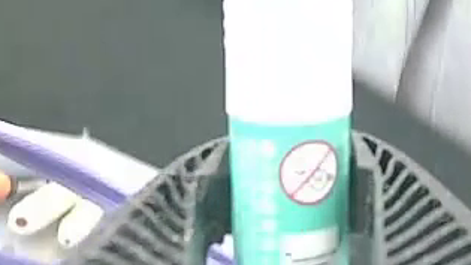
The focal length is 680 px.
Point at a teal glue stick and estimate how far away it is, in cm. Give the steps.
Position in the image: (287, 24)
Edge pixels: (232, 188), (347, 188)
Span in the image = 347 − 232 = 115 px
True span ≈ 2.1 cm
Depth = focal length × true span ÷ span in the image = 680 × 2.1 ÷ 115 = 12.4 cm
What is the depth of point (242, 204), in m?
0.121
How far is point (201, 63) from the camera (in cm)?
46.7
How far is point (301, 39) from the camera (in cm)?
11.5
